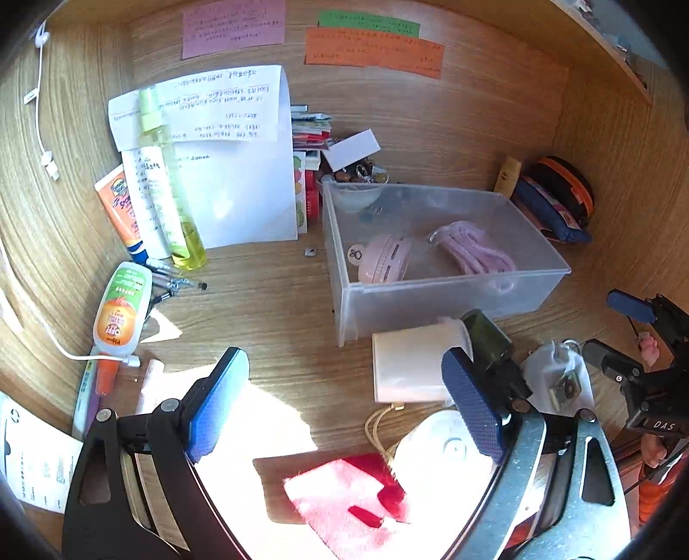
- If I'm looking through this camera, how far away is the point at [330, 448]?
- Its depth is about 16.6 cm.
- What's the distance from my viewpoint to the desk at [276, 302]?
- Maybe 25.9 cm.
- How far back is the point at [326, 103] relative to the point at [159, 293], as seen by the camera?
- Just about 7.6 cm.
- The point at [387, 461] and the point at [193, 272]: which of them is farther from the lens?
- The point at [193, 272].
